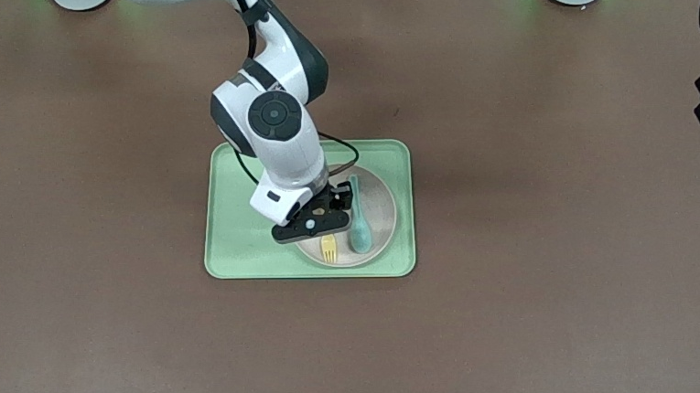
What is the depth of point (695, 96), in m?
1.21
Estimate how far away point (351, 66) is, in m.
1.24
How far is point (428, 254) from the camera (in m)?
1.10
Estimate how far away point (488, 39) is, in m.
1.26
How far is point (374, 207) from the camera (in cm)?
112.2
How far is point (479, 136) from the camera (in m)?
1.18
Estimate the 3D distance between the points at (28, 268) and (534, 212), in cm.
94.0
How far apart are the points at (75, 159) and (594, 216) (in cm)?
100.0
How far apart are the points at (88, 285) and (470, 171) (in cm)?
74.0
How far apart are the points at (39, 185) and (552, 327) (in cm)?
98.3
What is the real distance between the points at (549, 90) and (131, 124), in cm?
84.3
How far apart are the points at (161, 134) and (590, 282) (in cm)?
85.4
